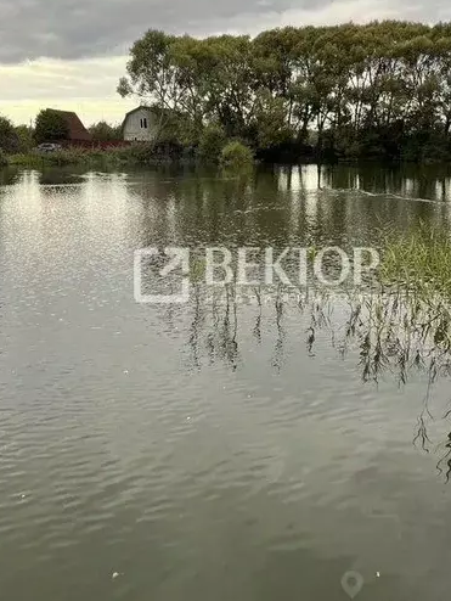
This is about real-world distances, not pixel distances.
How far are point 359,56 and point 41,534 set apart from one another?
55367mm

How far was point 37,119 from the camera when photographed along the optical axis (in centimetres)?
6981

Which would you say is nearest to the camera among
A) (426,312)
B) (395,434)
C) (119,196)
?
(395,434)

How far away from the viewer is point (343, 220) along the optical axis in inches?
817

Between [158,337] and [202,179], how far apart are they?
98.4ft

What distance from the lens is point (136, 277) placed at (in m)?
13.4

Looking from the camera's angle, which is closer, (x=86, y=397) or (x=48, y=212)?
(x=86, y=397)

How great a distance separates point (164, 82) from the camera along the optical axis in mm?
60127

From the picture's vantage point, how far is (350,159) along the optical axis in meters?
57.6

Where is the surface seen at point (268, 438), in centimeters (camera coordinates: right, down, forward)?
(46, 146, 663)

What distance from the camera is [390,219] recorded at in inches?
810

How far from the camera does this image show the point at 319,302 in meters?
11.2

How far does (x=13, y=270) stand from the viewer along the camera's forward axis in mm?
14077

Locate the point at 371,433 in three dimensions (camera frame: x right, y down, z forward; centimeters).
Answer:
(158, 144, 669)

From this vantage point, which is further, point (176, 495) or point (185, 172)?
point (185, 172)

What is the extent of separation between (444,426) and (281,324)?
151 inches

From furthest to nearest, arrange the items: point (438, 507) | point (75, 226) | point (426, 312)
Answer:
1. point (75, 226)
2. point (426, 312)
3. point (438, 507)

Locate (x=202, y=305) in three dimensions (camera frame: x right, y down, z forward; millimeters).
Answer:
(-409, 91, 11189)

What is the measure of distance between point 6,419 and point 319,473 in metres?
3.60

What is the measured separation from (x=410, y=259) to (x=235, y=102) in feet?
158

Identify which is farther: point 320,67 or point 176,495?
point 320,67

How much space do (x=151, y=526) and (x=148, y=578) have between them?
60cm

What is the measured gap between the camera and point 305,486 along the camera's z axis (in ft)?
18.9
